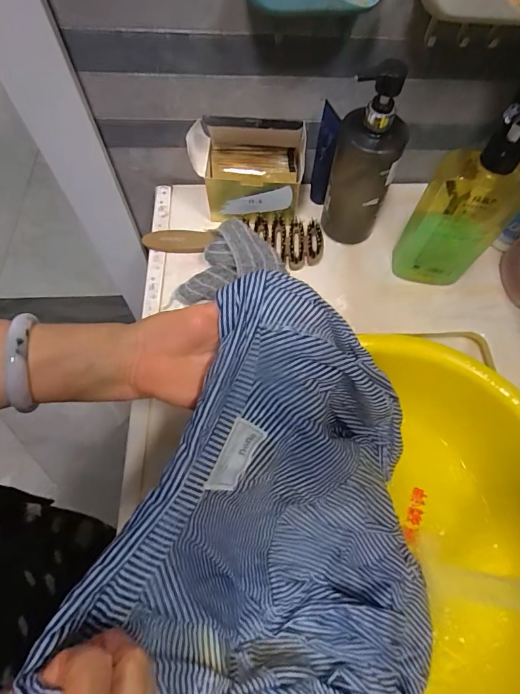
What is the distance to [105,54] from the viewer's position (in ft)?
1.257

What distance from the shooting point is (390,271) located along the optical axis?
488 mm

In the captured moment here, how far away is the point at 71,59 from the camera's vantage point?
0.391 metres

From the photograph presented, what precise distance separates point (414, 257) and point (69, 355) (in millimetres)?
356

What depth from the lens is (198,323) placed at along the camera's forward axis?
31.8cm

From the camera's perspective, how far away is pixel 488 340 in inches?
18.29

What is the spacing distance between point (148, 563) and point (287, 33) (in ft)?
1.491

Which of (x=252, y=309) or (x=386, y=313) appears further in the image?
(x=386, y=313)

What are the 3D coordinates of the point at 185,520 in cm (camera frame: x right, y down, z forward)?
(-5.1, 12.0, 30.7)

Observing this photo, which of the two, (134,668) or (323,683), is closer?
(134,668)

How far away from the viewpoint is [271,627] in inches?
15.11

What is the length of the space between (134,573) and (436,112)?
21.21 inches

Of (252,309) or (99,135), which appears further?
(99,135)

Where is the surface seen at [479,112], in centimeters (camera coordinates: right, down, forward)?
(26.0, -27.8, 44.3)

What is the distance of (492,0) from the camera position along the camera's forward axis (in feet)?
0.984

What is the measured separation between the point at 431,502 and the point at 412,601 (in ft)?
0.338

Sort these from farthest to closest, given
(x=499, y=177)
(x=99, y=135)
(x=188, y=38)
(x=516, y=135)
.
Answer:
(x=99, y=135)
(x=188, y=38)
(x=499, y=177)
(x=516, y=135)

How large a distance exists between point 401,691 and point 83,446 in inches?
38.07

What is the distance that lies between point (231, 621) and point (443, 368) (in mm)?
291

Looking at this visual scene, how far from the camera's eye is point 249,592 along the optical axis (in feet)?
1.227

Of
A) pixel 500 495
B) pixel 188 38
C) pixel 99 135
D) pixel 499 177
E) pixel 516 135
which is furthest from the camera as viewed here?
pixel 99 135

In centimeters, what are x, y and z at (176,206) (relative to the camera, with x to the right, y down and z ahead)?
(-10.7, -18.3, 52.0)

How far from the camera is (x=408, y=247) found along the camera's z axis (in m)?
0.436
